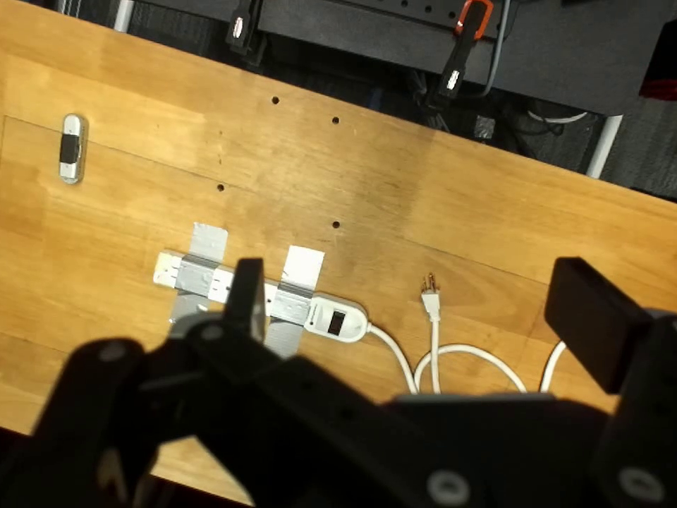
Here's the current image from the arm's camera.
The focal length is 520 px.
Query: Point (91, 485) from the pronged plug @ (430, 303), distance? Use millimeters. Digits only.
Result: 618
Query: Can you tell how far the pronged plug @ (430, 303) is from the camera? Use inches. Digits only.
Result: 26.4
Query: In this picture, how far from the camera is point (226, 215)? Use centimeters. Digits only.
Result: 69.1
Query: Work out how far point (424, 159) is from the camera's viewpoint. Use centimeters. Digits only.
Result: 65.5
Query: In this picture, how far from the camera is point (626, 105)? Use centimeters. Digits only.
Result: 56.7
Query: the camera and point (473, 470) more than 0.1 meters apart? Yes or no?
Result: no
